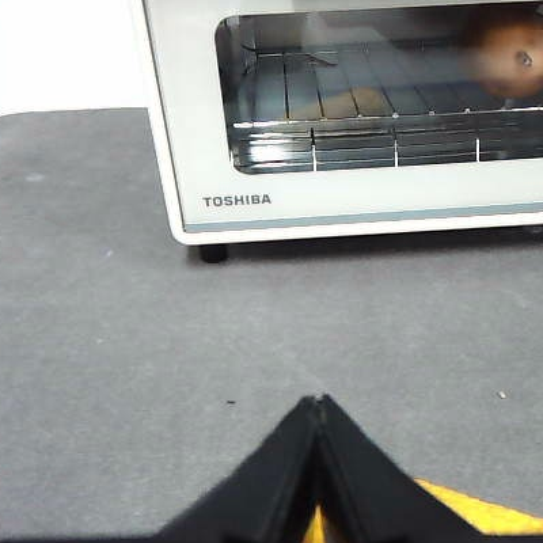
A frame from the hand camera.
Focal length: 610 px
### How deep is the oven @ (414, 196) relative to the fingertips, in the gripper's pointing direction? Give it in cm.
Approx. 27.7 cm.

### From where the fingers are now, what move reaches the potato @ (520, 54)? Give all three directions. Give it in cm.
11.2 cm to the right / 7.4 cm up / 26.1 cm forward.

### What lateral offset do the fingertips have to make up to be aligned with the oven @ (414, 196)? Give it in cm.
6.1 cm to the right.

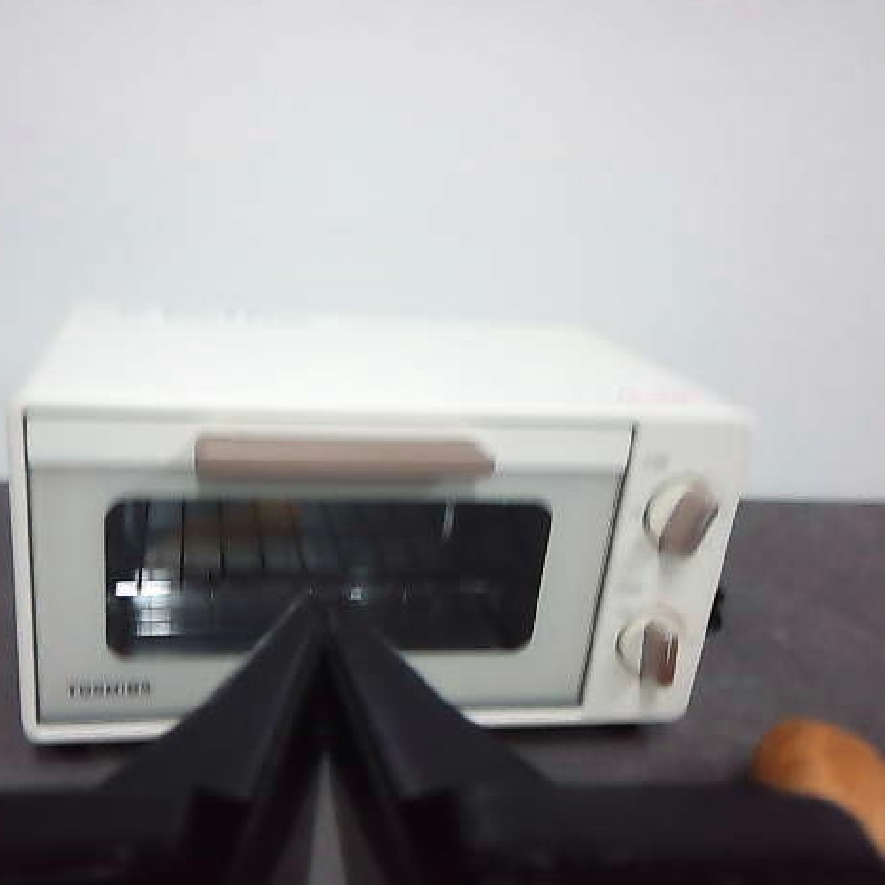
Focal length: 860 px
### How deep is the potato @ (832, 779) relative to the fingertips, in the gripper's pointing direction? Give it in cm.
Approx. 21.9 cm.

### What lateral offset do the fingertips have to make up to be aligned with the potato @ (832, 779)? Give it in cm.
23.7 cm to the right.

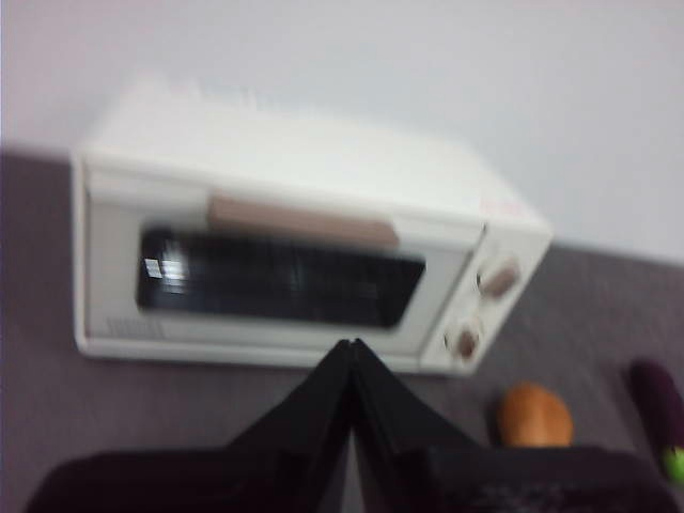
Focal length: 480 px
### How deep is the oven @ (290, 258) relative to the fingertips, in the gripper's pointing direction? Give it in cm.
Approx. 25.1 cm.

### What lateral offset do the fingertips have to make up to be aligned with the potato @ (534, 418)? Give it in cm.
16.0 cm to the right.

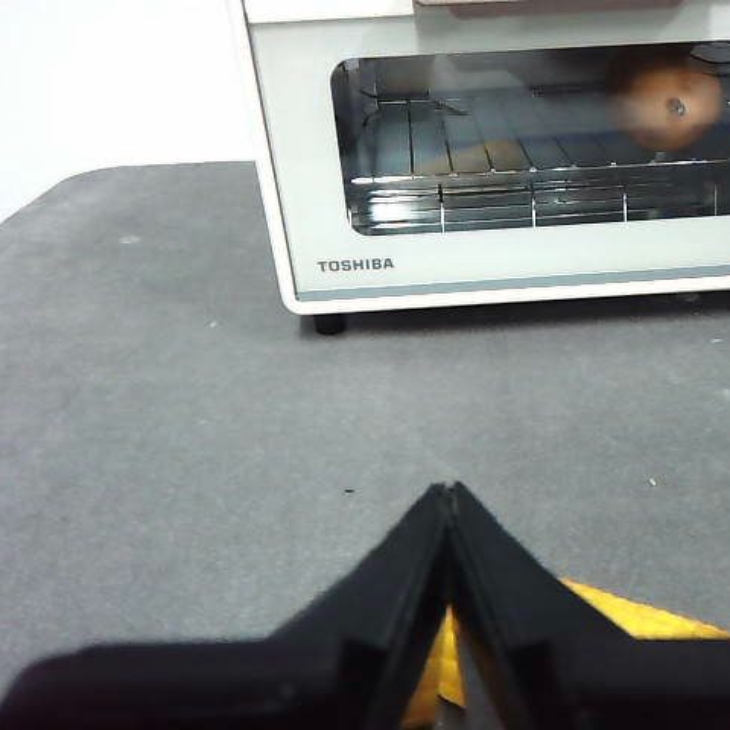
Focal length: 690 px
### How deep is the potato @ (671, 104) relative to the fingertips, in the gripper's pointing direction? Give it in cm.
Approx. 26.3 cm.

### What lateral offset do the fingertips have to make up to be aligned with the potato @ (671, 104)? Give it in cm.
11.0 cm to the right.

